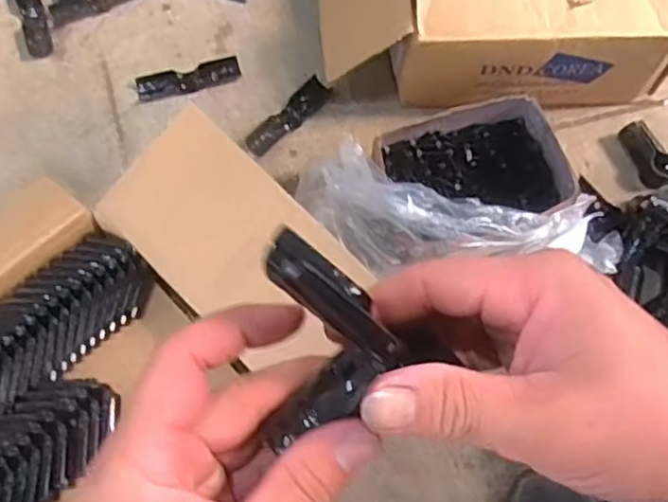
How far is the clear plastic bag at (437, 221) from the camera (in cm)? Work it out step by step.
Endpoints: (296, 190), (615, 267)
Physical size ≈ 33.0 cm
Size in pixels = sqrt((615 - 296)^2 + (267 - 190)^2) = 328 px
Focal length ≈ 670 px
Distance = focal length * physical size / size in pixels = 670 * 33.0 / 328 = 67.4 cm
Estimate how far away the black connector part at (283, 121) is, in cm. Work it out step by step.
Endpoints: (250, 152), (323, 85)
Physical size ≈ 12.2 cm
Size in pixels = sqrt((323 - 250)^2 + (152 - 85)^2) = 99 px
Distance = focal length * physical size / size in pixels = 670 * 12.2 / 99 = 82.6 cm
